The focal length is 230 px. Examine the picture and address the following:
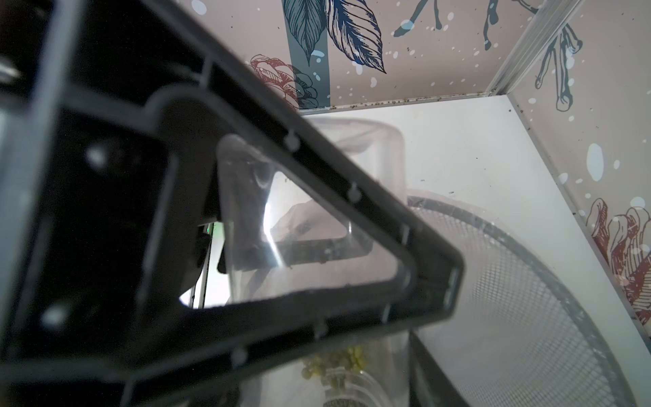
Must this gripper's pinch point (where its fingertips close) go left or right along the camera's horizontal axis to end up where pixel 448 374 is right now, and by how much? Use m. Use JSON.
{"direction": "right", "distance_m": 0.144}

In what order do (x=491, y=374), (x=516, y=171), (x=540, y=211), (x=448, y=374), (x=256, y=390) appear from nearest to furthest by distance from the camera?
1. (x=256, y=390)
2. (x=491, y=374)
3. (x=448, y=374)
4. (x=540, y=211)
5. (x=516, y=171)

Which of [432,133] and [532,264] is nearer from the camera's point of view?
[532,264]

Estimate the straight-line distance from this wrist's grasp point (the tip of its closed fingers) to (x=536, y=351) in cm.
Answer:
17.3

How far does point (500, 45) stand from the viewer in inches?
20.97

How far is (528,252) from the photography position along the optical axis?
15.4 cm

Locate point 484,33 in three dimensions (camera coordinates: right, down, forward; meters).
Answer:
(0.352, -0.348, 0.508)

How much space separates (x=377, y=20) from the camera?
46.6cm

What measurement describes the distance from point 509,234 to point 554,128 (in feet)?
1.76

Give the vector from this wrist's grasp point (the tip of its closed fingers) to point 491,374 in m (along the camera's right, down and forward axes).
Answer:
(0.147, 0.094, 0.108)

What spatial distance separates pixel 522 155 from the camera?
1.642 ft

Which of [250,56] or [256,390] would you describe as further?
[250,56]

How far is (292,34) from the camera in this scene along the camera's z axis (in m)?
0.47

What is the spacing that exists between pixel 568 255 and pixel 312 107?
2.058 feet

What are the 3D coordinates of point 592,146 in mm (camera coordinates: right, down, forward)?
(512, -98, 438)

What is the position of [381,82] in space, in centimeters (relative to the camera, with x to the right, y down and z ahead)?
(14.2, -28.5, 59.1)

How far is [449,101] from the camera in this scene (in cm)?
57.3

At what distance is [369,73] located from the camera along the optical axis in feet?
1.85

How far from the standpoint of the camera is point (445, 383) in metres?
0.06

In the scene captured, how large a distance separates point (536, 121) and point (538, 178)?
0.16m

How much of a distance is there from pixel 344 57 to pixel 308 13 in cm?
11.8

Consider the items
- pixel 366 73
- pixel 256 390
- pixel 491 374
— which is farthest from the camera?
pixel 366 73

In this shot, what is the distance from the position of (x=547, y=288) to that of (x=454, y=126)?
0.47 meters

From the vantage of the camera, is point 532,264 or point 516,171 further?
point 516,171

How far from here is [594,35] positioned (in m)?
0.42

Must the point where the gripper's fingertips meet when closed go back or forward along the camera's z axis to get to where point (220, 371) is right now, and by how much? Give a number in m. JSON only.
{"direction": "back", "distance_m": 0.056}

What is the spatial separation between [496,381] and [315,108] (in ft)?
2.02
